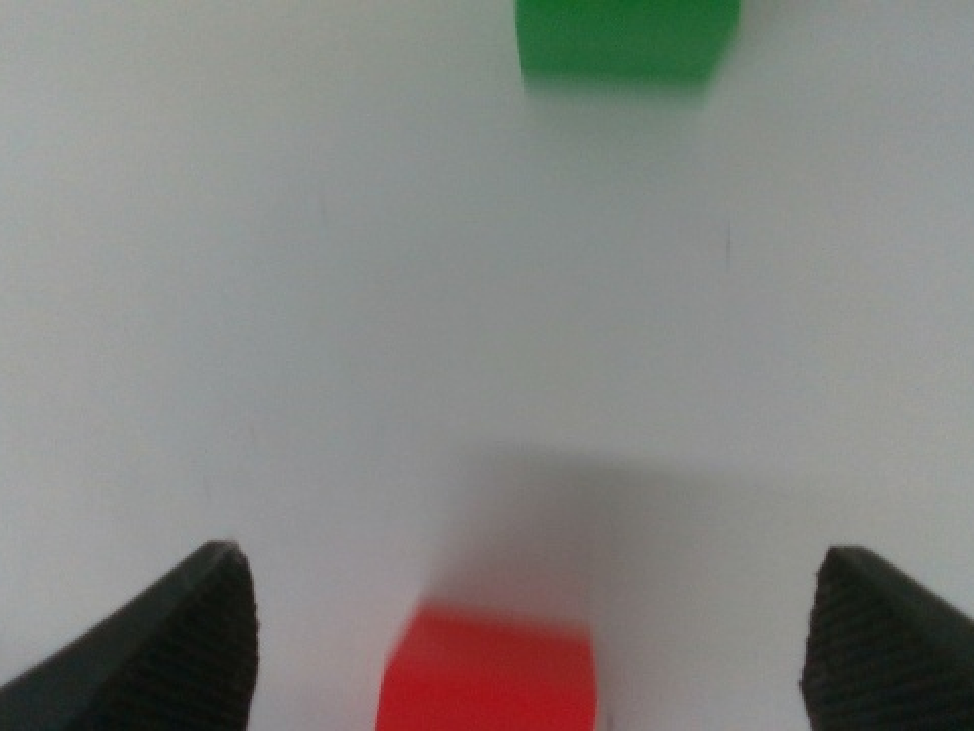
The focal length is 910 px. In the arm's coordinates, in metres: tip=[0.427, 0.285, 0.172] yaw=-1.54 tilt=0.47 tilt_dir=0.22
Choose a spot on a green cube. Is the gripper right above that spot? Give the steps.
Green cube: at (625, 41)
Spot straight below the gripper: (549, 543)
Gap right in the image ≈ 0.020 m
Gap up in the image ≈ 0.124 m
Image right, in the arm's axes = (cos(yaw), sin(yaw)) = (cos(-1.54), sin(-1.54)) = (0.031, -1.000)
Image up, in the arm's axes = (-sin(yaw), cos(yaw)) = (1.000, 0.031)
Move = gap right × image right + gap up × image up = 0.020 × (0.031, -1.000) + 0.124 × (1.000, 0.031) = (0.125, -0.016) m
New position = tip + move = (0.427, 0.285) + (0.125, -0.016) = (0.552, 0.269) m
Distance to move = √(0.125² + (-0.016)²) = 0.126 m
Lined up (within 0.02 m)? 0.126 ≥ 0.02, so no
